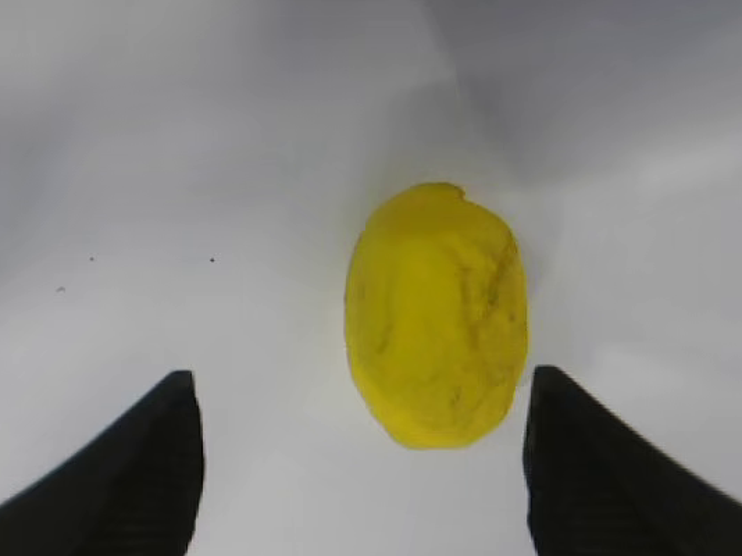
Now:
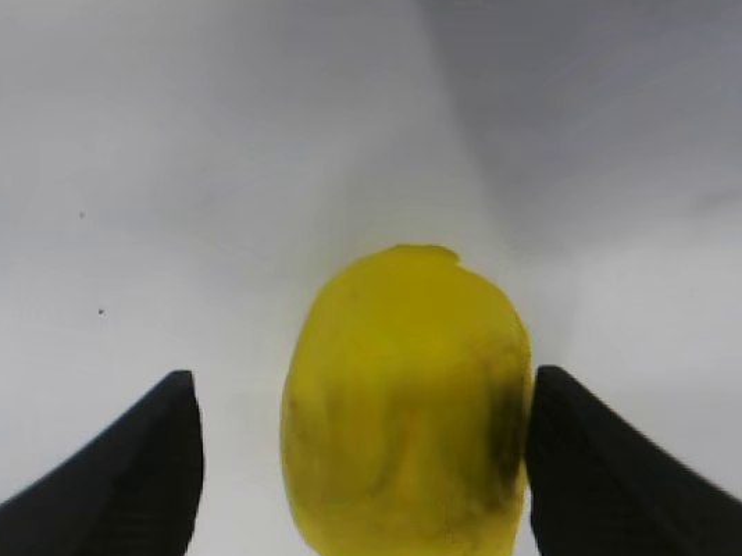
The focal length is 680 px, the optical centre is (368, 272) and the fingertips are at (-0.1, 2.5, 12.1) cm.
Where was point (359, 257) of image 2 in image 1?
[391, 195]
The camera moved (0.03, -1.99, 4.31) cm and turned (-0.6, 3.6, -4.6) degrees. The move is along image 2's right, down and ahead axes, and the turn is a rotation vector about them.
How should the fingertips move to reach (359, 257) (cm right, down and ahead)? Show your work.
In image 1: (391, 195)
Lens distortion: small
Without the rotation = (391, 195) rotated by (0.6, -3.6, 4.6) degrees = (355, 188)
Disparity in y = 188 - 257 = -69 px
Pixels from centre = 188 - 272 = -84 px
Depth = (focal length · move down - pixels from centre · move ahead) / disparity = (680 · (-1.99) - (-84) · 4.31) / (-69) = (-1353.2 - (-362.04)) / (-69) = -991.16 / (-69) = 14.4 cm
Right of the camera = (x - centre x) · depth / focal length = (359 - 368) · 14.4 / 680 = -0.2 cm
Down from the camera = (y - centre y) · depth / focal length = (257 - 272) · 14.4 / 680 = -0.3 cm
From the fingertips = (right, down, depth) - fingertips = (-0.2, -0.3, 14.4) - (-0.1, 2.5, 12.1) = (-0.1, -2.8, 2.3) cm
Between the fingers? no
